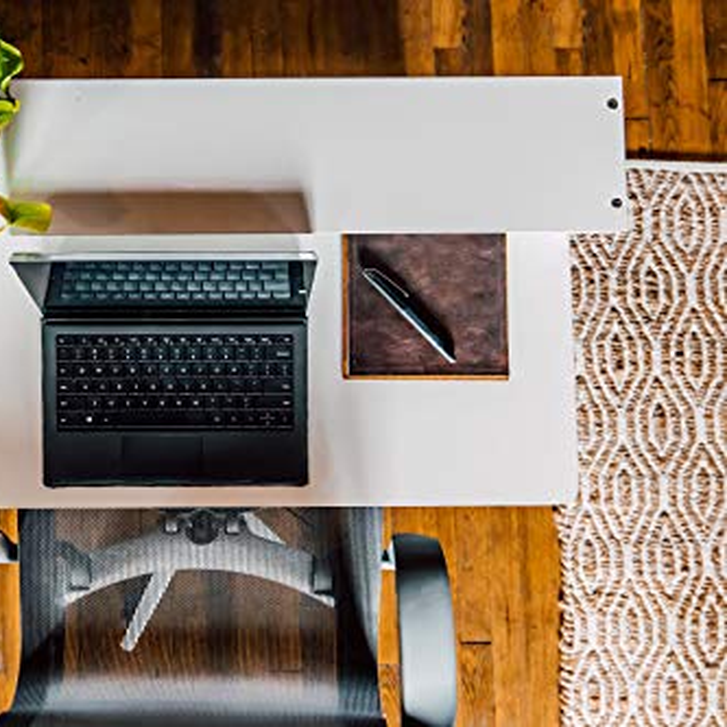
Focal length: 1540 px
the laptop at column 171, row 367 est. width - 30 centimetres
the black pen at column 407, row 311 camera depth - 175 centimetres
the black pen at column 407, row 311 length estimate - 14 centimetres
